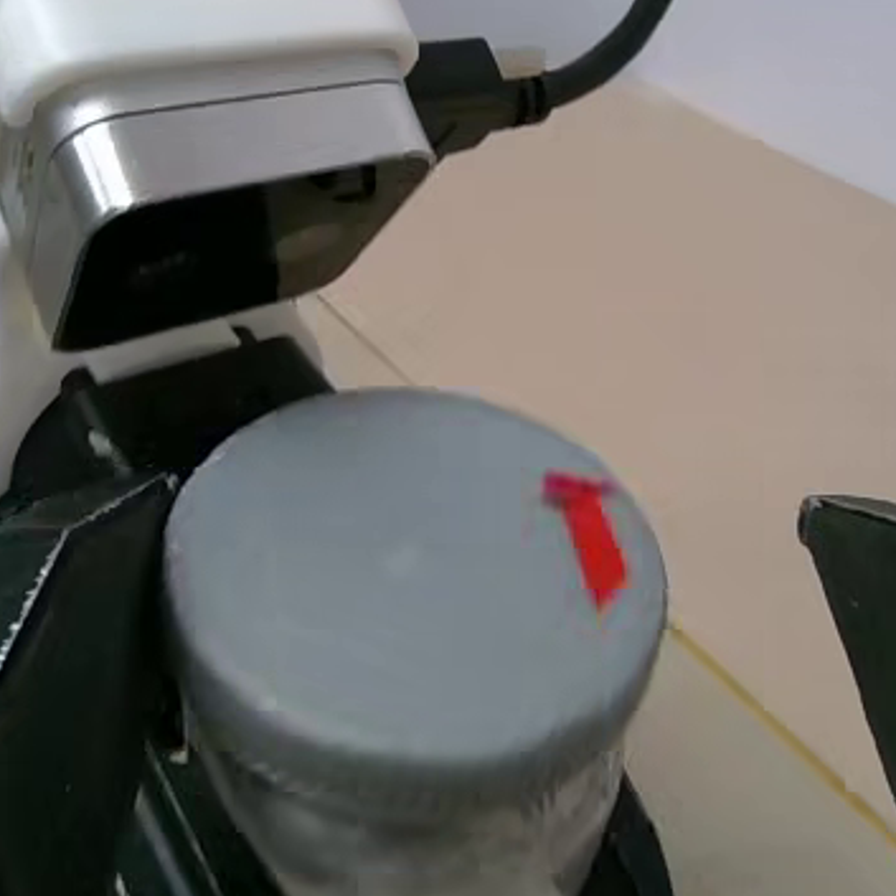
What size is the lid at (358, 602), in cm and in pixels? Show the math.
Real span ≈ 4.5 cm
Endpoints: (171, 602), (663, 602)
Apparent span = 663 - 171 = 492 px
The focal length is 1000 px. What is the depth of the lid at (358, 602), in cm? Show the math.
Distance from the camera = focal length × real span / apparent span = 1000 × 4.5 / 492 = 9.1 cm
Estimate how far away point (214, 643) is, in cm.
8.4
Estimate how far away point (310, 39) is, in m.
0.10
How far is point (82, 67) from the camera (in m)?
0.09
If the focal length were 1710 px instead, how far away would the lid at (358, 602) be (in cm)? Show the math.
Distance from the camera = focal length × real span / apparent span = 1710 × 4.5 / 492 = 15.6 cm
